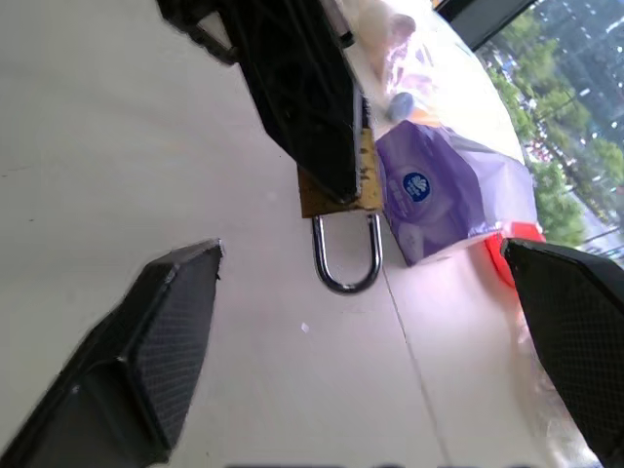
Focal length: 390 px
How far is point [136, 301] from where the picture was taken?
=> 6.9 cm.
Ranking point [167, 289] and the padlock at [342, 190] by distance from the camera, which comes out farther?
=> The padlock at [342, 190].
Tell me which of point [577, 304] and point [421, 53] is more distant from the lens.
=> Point [421, 53].
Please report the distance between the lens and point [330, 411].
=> 23.0 cm.
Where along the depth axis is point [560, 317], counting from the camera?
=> 7.7 cm.
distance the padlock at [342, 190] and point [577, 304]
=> 6.3 cm.
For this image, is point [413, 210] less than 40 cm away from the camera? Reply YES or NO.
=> YES.
